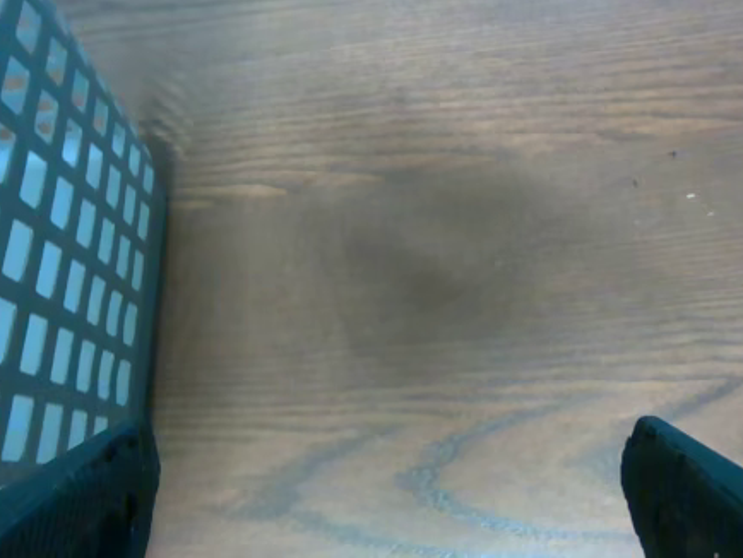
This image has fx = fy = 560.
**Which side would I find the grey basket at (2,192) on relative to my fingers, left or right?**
left

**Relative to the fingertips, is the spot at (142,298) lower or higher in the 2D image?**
higher

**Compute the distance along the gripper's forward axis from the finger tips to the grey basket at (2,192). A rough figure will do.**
153 millimeters

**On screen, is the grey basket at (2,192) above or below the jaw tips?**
above

